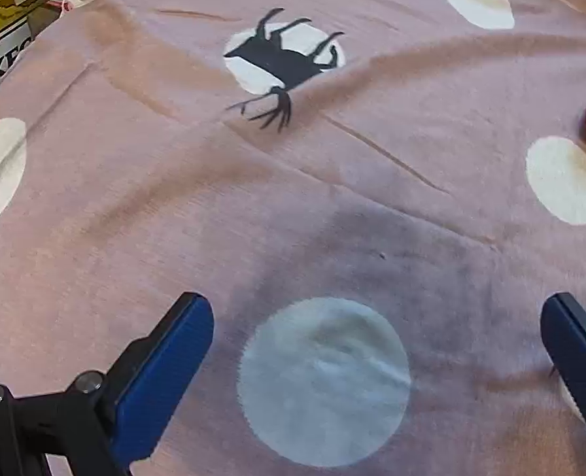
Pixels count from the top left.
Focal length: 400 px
The spot at pixel <38, 210> — depth? Don't use digits. Sixteen centimetres
Checking: how far is the spot at pixel <129, 271> from the spot at pixel <584, 137>? Don't use digits. Thirty-one centimetres
Relative to the camera, is the spot at pixel <368, 54> farther off than the spot at pixel <236, 348>? (yes/no) Yes
what is distance of the spot at pixel <129, 271> to the camera
Don't use digits. Sixteen centimetres
Relative to the spot at pixel <193, 458>, how far back does the spot at pixel <471, 345> sit? Don't use digits. Three centimetres
